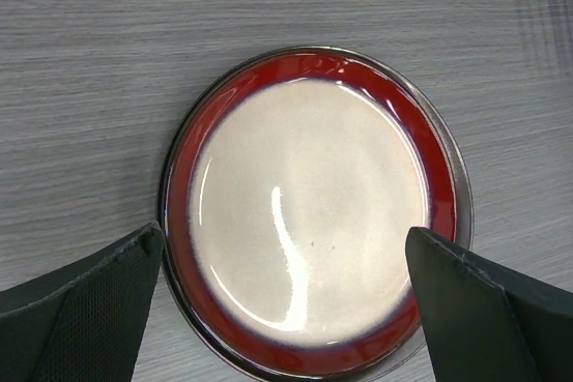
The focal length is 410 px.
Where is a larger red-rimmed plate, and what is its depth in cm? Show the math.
Position in the image: (277, 108)
Edges: (237, 366), (383, 65)
Size in pixels = sqrt((383 - 237)^2 + (366 - 65)^2) = 335 px
Physical size: about 21.0 cm
Depth = focal length * physical size / size in pixels = 410 * 21.0 / 335 = 25.7 cm
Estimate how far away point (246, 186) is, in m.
0.245
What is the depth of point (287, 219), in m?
0.254
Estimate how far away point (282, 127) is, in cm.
25.5
